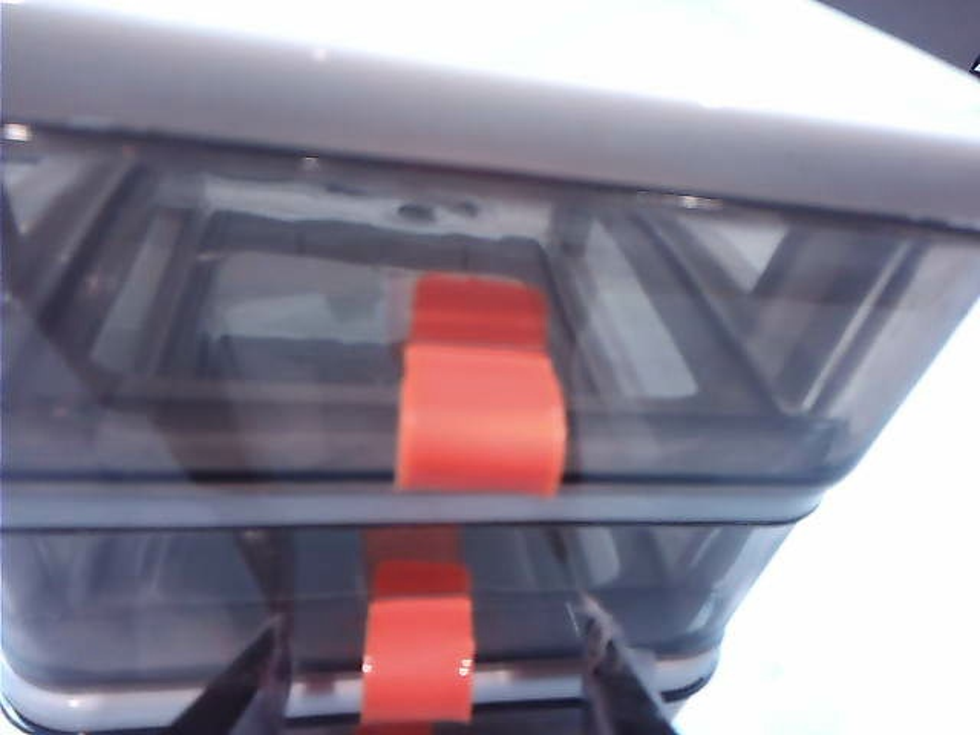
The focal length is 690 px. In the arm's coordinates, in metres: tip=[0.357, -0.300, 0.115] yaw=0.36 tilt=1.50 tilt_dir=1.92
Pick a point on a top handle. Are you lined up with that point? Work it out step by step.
Top handle: pixel (480, 415)
Spot straight below the gripper: (421, 710)
Gap right in the picture ≈ 0.001 m
Gap up in the picture ≈ 0.017 m
Picture right, in the arm's axes = (cos(yaw), sin(yaw)) = (cos(0.36), sin(0.36)) = (0.936, 0.352)
Picture up, in the arm's axes = (-sin(yaw), cos(yaw)) = (-0.352, 0.936)
Move = gap right * picture right + gap up * picture up = 0.001 * (0.936, 0.352) + 0.017 * (-0.352, 0.936) = (-0.005, 0.016) m
Goal = tip + move = (0.357, -0.300) + (-0.005, 0.016) = (0.352, -0.284) m
Length of the move = sqrt((-0.005)^2 + 0.016^2) = 0.017 m
Lined up (within 0.02 m)? 0.017 < 0.02, so yes
